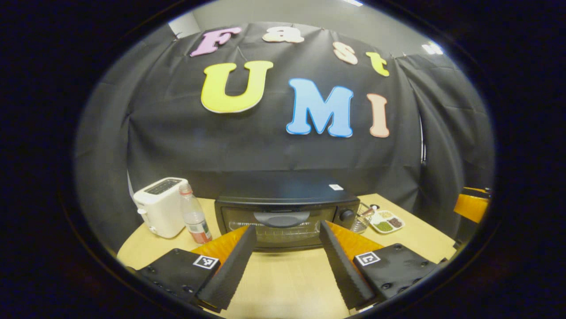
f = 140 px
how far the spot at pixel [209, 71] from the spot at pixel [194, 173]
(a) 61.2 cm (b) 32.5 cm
(a)
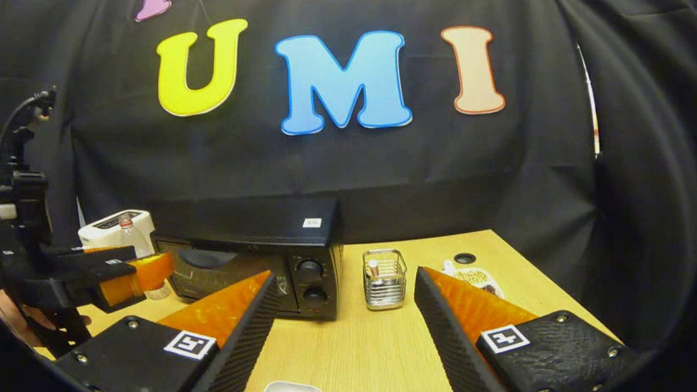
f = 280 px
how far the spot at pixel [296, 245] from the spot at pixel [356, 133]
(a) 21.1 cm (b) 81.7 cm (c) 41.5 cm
(c)
